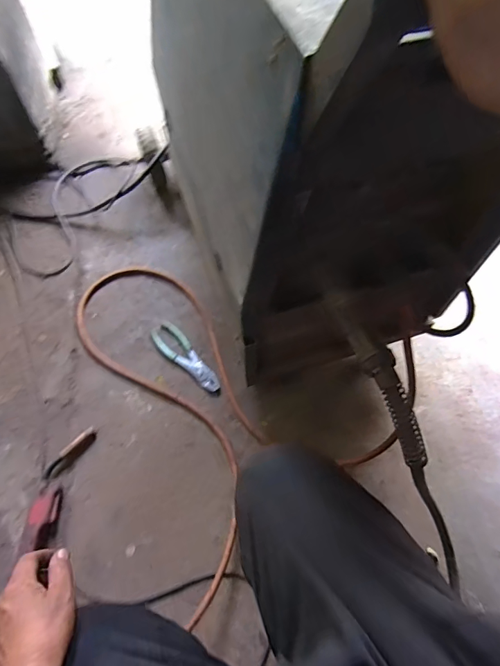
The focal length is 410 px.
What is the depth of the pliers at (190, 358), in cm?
86.7
